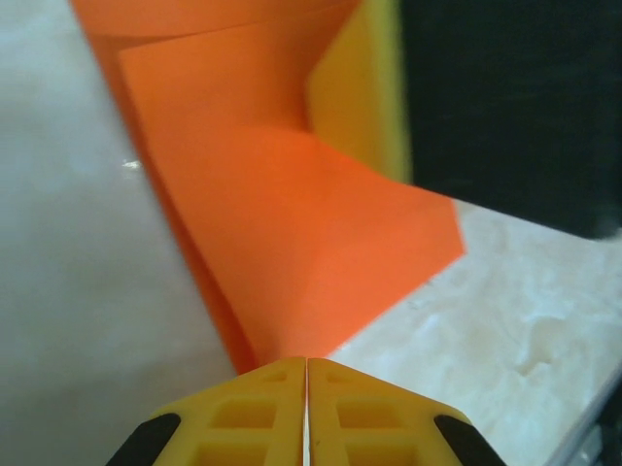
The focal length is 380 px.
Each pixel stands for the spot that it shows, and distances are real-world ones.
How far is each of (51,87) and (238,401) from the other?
6.9 cm

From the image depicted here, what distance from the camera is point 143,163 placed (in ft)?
0.272

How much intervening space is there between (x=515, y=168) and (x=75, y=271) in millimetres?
83

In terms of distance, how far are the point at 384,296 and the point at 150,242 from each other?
0.251 ft

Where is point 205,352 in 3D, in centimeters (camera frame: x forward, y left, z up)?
(9.6, 2.5, -2.9)

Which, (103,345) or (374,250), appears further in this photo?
(374,250)

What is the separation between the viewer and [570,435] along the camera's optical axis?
22.6 centimetres

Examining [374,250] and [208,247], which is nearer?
[208,247]

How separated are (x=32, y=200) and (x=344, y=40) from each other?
0.068 m

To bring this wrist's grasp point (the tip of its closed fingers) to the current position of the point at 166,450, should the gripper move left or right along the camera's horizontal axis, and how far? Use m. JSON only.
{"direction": "left", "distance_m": 0.021}

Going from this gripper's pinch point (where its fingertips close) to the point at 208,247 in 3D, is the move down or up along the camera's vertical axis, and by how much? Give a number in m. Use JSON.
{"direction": "up", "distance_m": 0.032}

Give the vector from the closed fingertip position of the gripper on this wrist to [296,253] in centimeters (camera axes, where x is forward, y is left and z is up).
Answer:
(1.3, 0.3, 2.9)

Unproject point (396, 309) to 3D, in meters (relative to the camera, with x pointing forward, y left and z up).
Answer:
(0.131, -0.031, -0.025)

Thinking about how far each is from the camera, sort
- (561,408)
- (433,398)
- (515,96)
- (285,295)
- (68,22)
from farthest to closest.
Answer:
1. (561,408)
2. (433,398)
3. (285,295)
4. (68,22)
5. (515,96)

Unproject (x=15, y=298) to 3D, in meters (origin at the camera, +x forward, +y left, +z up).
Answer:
(0.073, 0.056, -0.012)

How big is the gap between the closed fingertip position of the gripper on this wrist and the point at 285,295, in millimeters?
23

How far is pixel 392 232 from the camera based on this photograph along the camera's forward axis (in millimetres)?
127

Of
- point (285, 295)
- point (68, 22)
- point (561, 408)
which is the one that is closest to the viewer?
point (68, 22)

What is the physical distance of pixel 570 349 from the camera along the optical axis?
214mm

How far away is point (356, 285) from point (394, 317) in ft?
0.072

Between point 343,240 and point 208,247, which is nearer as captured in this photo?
point 208,247

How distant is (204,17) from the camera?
8.7 centimetres

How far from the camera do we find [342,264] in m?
0.116

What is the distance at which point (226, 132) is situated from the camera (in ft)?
0.303

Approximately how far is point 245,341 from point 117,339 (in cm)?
3.1

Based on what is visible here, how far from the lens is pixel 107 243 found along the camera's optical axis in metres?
0.081

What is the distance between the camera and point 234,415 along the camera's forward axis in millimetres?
72
